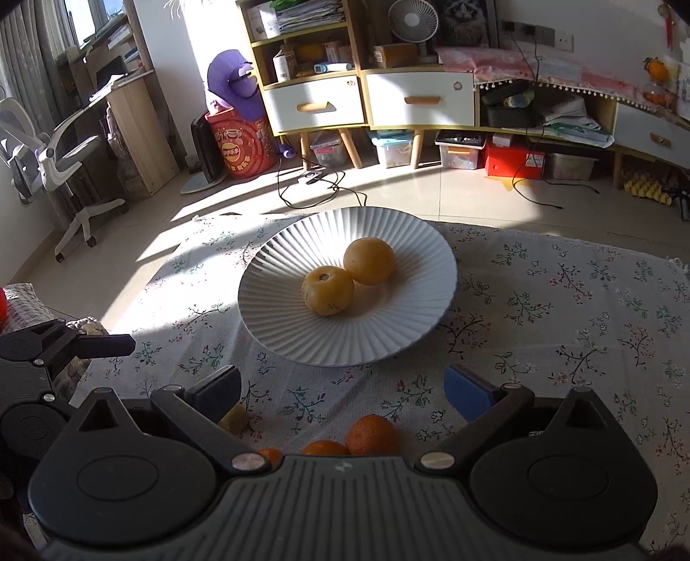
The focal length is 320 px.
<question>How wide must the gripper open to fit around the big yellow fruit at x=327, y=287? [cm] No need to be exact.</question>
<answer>5 centimetres</answer>
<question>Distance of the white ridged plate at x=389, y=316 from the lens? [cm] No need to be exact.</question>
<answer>Maybe 28 centimetres.</answer>
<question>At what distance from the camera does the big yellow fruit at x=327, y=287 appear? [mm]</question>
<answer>About 285 millimetres from the camera.</answer>
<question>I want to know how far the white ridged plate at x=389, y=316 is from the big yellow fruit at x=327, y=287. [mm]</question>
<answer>About 61 millimetres.</answer>
